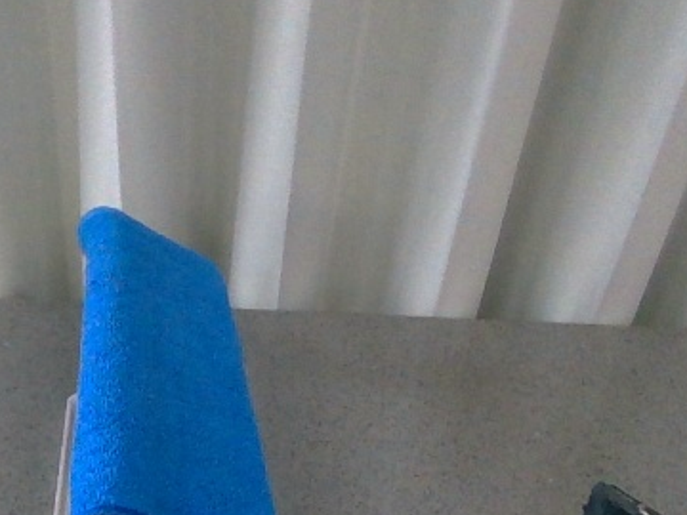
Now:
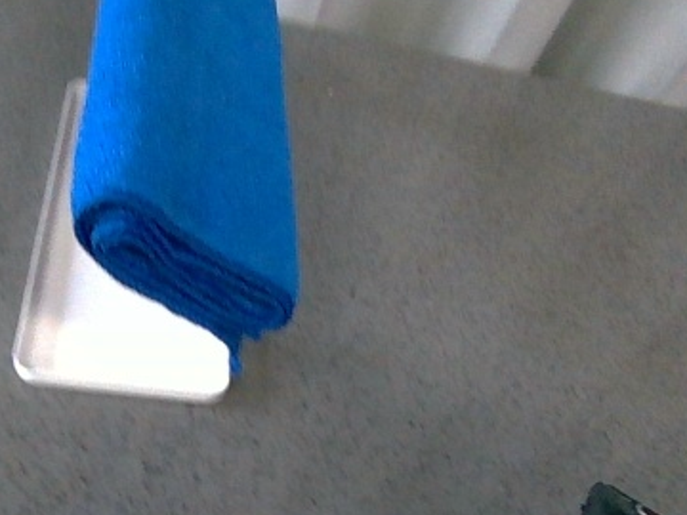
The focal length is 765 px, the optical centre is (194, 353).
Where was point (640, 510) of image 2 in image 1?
on the gripper
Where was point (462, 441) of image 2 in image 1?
out of view
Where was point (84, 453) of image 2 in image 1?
out of view
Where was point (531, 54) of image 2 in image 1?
[473, 301]
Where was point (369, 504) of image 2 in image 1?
out of view
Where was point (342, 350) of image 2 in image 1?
out of view
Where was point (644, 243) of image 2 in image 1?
[617, 454]
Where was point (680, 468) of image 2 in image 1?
out of view
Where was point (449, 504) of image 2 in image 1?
out of view
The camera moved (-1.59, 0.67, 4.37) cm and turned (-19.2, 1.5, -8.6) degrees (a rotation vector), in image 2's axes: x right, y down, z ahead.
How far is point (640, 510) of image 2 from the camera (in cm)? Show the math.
In image 1: it moves with the camera, so can't triangulate
Depth ≈ 9.2 cm
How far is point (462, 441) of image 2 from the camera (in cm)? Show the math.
In image 1: out of view, so can't triangulate
Depth ≈ 40.3 cm
